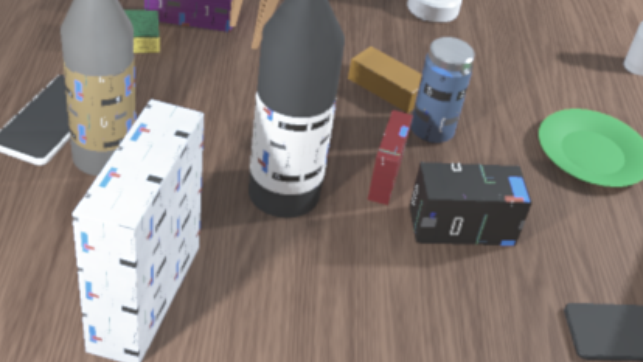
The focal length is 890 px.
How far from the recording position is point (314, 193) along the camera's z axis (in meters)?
1.056

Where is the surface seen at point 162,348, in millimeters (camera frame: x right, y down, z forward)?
(-160, 168, 912)

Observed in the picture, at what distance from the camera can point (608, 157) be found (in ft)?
3.958

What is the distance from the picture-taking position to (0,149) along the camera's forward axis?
108.3cm

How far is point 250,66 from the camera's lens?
4.160ft

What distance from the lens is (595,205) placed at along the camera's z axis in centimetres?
113.9

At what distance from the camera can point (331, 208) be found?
108.1cm

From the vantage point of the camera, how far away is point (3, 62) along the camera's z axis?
120.9 centimetres

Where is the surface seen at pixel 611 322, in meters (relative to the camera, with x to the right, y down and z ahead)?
(0.325, 0.158, 0.991)

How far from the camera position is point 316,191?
3.467 ft

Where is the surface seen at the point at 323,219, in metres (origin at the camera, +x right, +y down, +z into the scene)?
(0.003, 0.046, 1.066)

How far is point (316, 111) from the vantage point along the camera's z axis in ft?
3.131
